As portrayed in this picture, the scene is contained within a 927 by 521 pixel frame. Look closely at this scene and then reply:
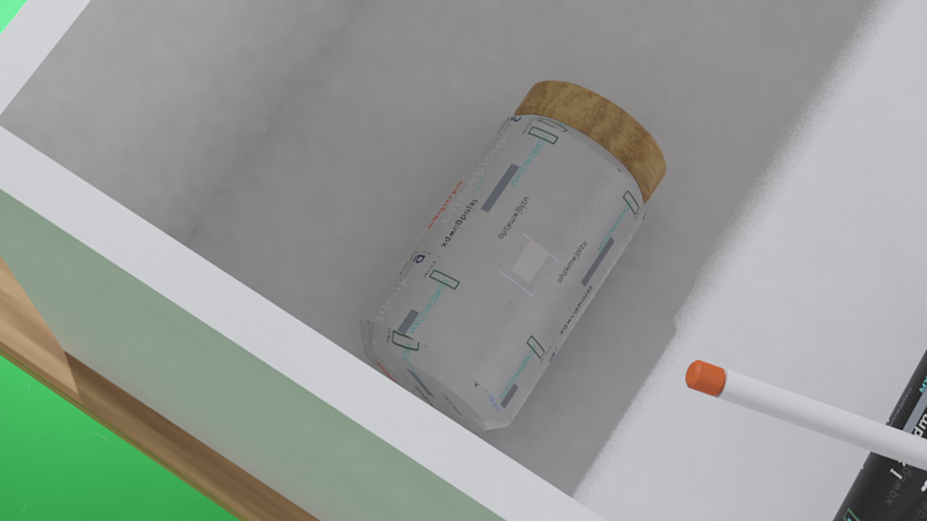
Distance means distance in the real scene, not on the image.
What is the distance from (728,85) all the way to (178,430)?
0.789ft

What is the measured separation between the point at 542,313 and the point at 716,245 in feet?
0.317

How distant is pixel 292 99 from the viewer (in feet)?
2.201

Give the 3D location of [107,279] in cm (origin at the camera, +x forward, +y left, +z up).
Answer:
(45.2, 8.9, -0.5)

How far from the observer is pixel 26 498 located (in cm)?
131.4

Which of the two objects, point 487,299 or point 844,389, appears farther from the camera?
point 844,389

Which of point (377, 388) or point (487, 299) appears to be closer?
point (377, 388)

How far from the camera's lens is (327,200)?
66.0 cm

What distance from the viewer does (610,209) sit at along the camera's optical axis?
23.96 inches

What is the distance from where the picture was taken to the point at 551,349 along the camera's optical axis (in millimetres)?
608

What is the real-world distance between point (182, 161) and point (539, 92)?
12.5 centimetres

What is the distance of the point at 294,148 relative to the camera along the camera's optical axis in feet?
2.183

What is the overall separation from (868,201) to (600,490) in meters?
0.149

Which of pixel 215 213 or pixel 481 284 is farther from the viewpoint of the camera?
pixel 215 213

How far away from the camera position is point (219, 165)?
63.6cm

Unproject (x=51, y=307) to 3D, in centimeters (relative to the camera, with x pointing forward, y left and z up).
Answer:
(56.2, 12.8, -1.4)

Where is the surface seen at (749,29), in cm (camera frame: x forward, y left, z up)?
(68.9, -10.9, 8.8)

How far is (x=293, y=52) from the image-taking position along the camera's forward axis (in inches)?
25.16

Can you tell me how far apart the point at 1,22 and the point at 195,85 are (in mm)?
912

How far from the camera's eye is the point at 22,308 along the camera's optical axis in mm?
646

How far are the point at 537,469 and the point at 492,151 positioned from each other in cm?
11.3

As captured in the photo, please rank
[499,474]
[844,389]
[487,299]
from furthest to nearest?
[844,389] > [487,299] > [499,474]

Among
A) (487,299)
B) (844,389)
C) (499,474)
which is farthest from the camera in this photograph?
(844,389)
